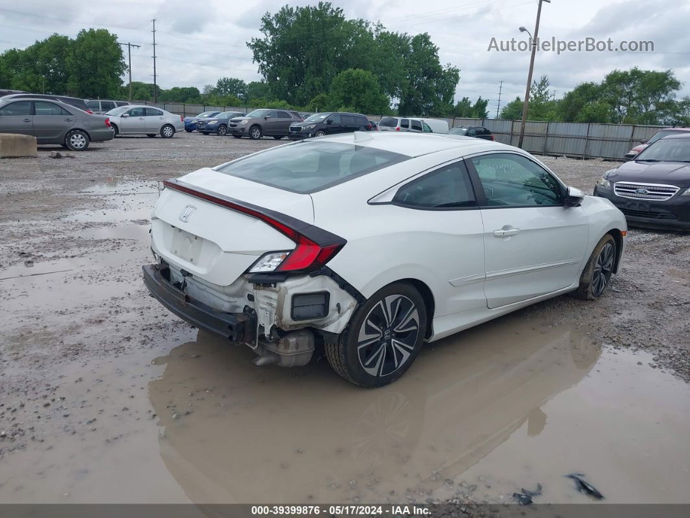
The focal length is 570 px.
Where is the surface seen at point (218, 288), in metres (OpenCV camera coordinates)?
(-0.76, 0.18, 3.41)

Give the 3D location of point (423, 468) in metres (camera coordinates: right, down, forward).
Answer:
(0.41, 1.10, 2.97)

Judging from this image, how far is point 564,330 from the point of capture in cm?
494

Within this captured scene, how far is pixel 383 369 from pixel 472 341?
1.22 meters

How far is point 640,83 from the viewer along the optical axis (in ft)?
200

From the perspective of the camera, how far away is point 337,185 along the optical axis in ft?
11.8

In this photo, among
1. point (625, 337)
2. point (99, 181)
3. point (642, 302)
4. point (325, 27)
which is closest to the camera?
point (625, 337)

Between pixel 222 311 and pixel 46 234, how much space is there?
4774mm

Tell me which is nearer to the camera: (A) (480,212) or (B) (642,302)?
(A) (480,212)

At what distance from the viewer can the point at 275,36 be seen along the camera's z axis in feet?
227

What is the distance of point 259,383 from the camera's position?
12.3 feet

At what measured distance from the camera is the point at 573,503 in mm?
2771

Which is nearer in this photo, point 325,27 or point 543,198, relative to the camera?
point 543,198

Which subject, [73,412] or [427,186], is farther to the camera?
[427,186]

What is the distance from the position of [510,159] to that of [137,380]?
131 inches

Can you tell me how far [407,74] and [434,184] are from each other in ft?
255

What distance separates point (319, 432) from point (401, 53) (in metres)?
81.7

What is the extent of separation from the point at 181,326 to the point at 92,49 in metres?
68.6

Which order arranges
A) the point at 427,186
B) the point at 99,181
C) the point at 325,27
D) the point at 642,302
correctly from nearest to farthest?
the point at 427,186
the point at 642,302
the point at 99,181
the point at 325,27

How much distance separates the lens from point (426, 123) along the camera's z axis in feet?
94.0

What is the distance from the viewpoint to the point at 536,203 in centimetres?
470

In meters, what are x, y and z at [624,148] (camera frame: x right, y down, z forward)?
(15.59, -6.14, 31.55)

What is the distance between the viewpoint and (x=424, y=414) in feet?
11.4
